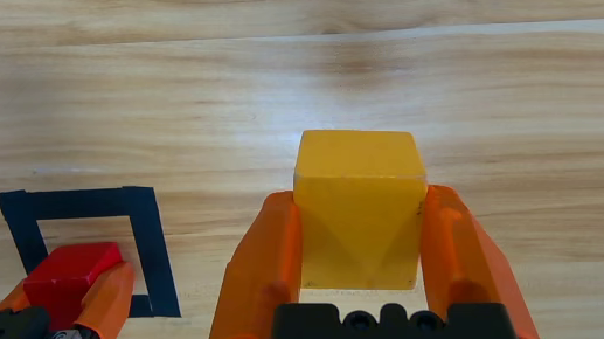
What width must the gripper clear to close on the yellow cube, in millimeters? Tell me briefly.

The yellow cube has a width of 36 millimetres.

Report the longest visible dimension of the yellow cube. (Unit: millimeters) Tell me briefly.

In real life, the yellow cube is about 52 millimetres long.

